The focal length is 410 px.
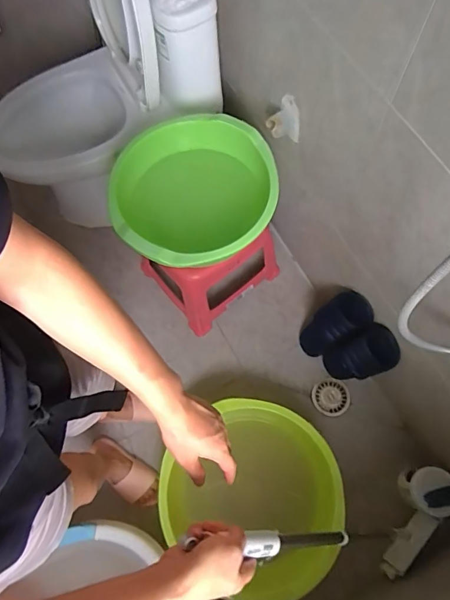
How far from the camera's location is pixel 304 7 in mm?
706

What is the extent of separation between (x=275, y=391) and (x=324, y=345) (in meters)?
0.21

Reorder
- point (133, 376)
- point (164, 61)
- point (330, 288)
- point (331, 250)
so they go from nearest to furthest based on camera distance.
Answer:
point (133, 376) → point (164, 61) → point (331, 250) → point (330, 288)

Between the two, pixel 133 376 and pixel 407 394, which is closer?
pixel 133 376

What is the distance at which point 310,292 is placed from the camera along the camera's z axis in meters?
1.30

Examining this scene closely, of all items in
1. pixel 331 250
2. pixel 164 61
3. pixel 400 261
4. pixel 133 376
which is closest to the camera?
pixel 133 376

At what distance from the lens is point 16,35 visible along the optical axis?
1.29 m

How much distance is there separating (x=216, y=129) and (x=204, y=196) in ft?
0.51

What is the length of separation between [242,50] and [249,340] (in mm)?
788

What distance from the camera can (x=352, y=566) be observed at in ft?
3.81

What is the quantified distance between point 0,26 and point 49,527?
1406mm

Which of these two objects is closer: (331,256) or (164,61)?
(164,61)

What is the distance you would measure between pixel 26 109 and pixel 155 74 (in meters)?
0.36

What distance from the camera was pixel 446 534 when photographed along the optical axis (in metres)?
1.09

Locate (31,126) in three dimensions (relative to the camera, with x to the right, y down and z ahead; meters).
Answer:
(-0.505, -0.453, 1.082)

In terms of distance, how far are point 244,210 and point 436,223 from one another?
0.44 m

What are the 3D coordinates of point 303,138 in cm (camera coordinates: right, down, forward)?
(17.8, -36.8, 94.6)

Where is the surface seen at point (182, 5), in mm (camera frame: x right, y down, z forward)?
(-89, -623, 877)

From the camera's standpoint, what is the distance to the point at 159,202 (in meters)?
1.02

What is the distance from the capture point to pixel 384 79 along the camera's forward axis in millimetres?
637

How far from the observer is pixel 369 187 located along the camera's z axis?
81.4cm

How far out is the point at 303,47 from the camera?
772 millimetres

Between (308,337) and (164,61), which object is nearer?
(164,61)
